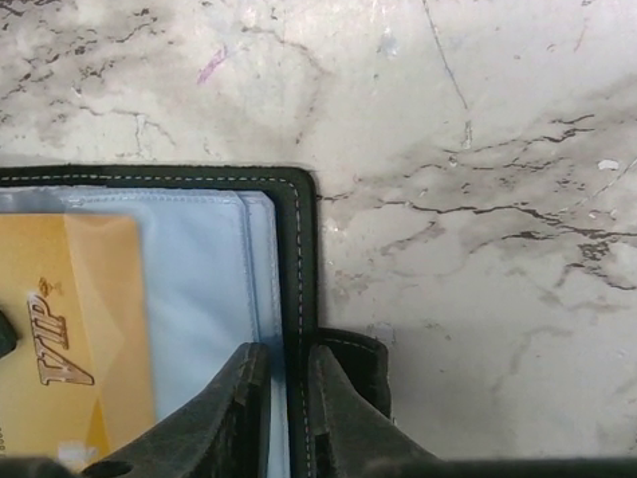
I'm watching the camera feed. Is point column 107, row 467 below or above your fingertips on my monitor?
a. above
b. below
b. below
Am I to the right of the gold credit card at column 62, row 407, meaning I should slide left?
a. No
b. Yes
b. Yes
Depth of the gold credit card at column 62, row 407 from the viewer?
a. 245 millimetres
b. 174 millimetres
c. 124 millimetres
b. 174 millimetres
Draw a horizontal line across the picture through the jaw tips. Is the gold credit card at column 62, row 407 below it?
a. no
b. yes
b. yes
